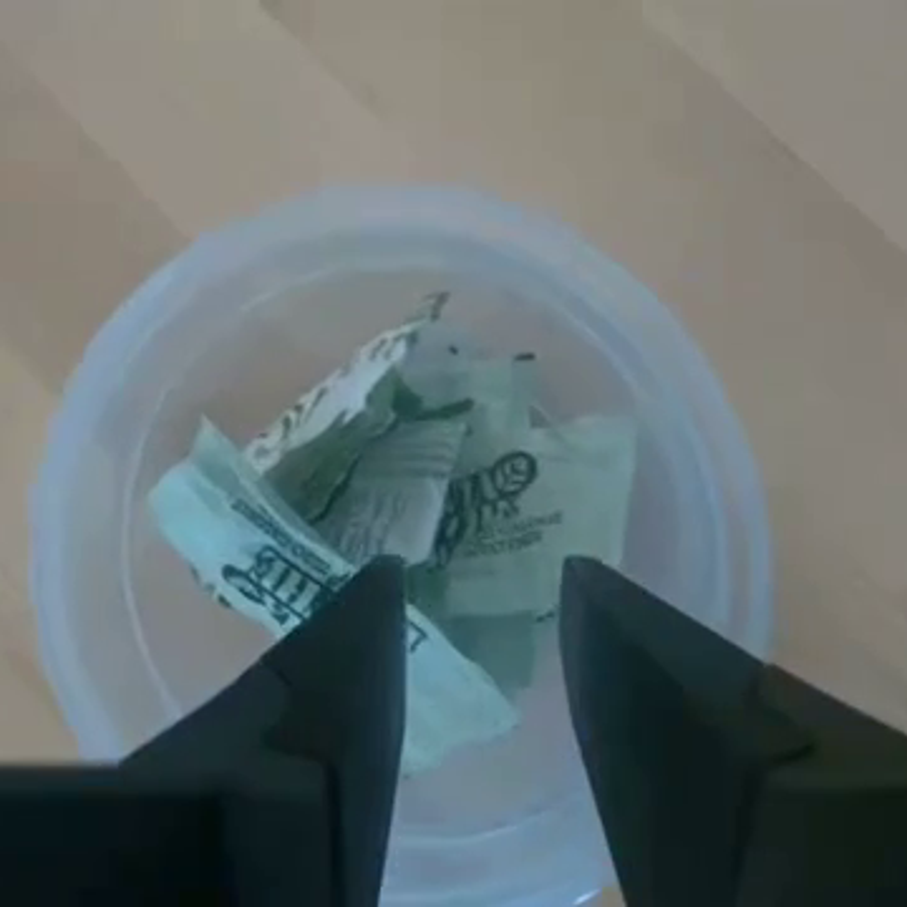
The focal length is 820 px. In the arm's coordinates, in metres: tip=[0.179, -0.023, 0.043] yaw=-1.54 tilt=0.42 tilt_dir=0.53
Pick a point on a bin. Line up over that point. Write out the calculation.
Bin: at (401, 505)
Where the gripper would land: (490, 573)
Error right in the picture ≈ -0.013 m
Error up in the picture ≈ 0.010 m
Picture right, in the arm's axes = (cos(yaw), sin(yaw)) = (cos(-1.54), sin(-1.54)) = (0.031, -1.000)
Picture up, in the arm's axes = (-sin(yaw), cos(yaw)) = (1.000, 0.031)
Move = error right · picture right + error up · picture up = -0.013 · (0.031, -1.000) + 0.010 · (1.000, 0.031) = (0.010, 0.013) m
Goal = tip + move = (0.179, -0.023) + (0.010, 0.013) = (0.189, -0.010) m
Distance to move = √(0.010² + 0.013²) = 0.016 m
Lined up before the move (within 0.02 m)? 0.016 < 0.02, so yes
